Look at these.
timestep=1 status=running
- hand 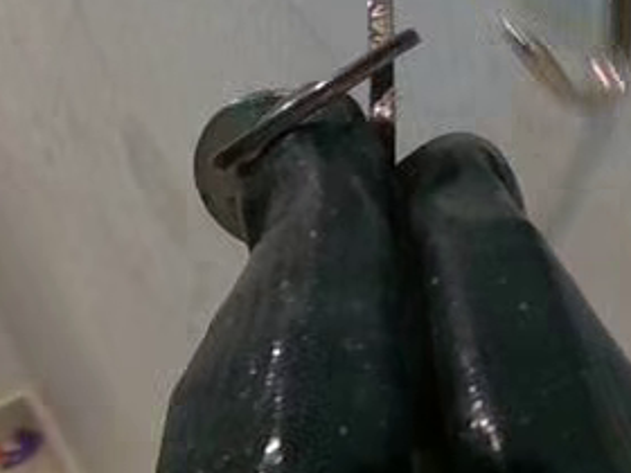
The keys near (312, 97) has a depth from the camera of 4 inches.
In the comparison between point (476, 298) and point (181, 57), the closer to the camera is point (476, 298).
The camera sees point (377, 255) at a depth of 3 inches.
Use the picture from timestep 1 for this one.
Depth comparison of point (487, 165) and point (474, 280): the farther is point (487, 165).
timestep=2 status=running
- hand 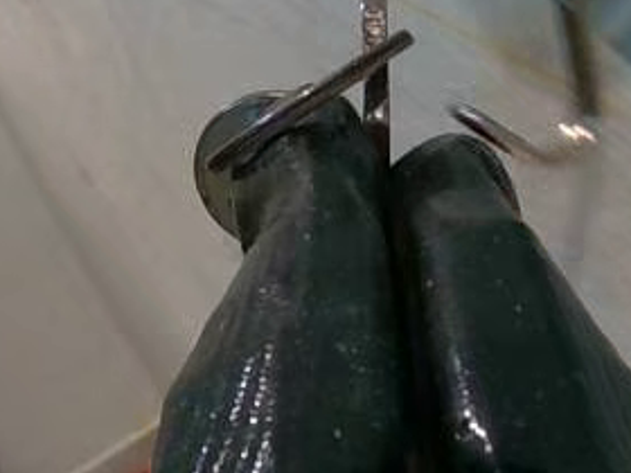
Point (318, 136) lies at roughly 4 inches from the camera.
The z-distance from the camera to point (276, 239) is 3 inches.
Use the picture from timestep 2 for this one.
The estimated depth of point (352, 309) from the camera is 3 inches.
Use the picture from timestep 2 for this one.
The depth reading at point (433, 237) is 3 inches.
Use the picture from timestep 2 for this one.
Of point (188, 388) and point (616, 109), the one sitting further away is point (616, 109).
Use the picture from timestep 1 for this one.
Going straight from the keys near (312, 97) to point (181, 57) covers 8 inches.
